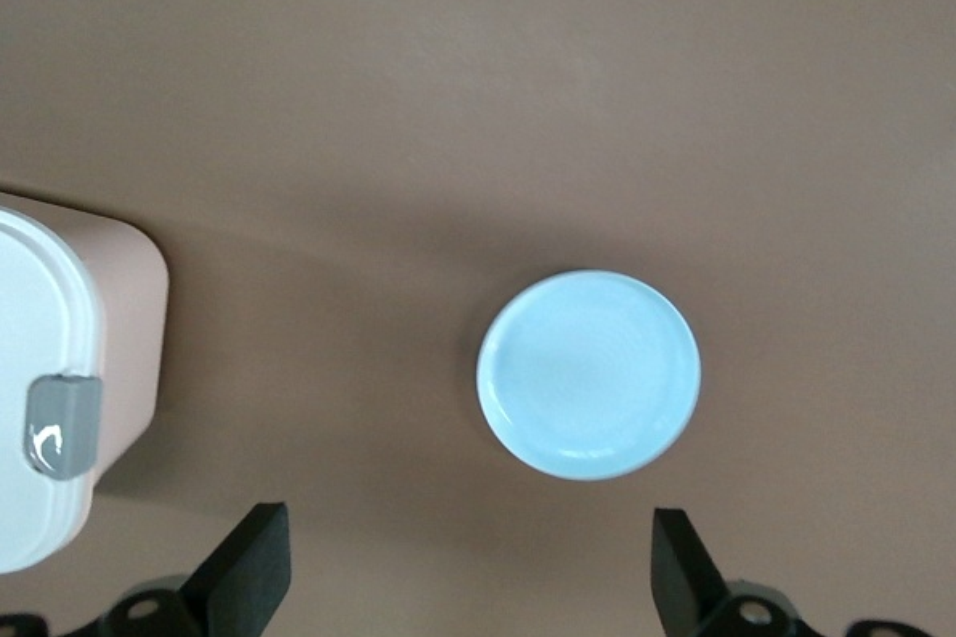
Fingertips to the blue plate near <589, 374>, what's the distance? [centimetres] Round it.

About 37 centimetres.

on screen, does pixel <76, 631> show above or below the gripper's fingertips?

Below.

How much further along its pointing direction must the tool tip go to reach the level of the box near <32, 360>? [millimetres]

About 198 millimetres.

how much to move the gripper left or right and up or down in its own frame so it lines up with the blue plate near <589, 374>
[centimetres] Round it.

Right: 8 centimetres, down: 5 centimetres.

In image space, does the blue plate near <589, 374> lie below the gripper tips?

No.

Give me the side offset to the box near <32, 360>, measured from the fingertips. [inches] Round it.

Left: 11 inches.

